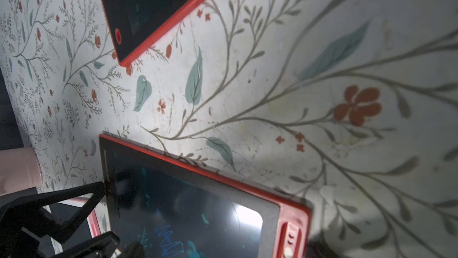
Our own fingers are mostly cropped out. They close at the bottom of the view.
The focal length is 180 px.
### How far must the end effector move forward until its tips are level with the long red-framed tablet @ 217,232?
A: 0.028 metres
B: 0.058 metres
A

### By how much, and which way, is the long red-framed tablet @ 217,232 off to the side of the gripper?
0.009 metres left

